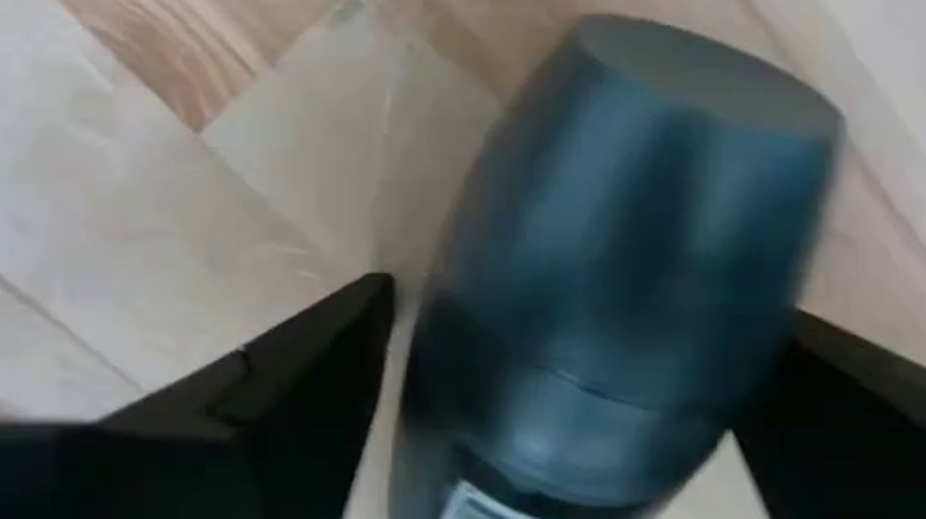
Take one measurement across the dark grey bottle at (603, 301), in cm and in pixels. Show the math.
True size ≈ 4.6 cm
Edge pixels: (436, 254), (777, 350)
Apparent size = √((777 − 436)² + (350 − 254)²) = 354 px
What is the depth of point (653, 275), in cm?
7.0
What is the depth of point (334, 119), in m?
0.097
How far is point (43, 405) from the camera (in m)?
0.111
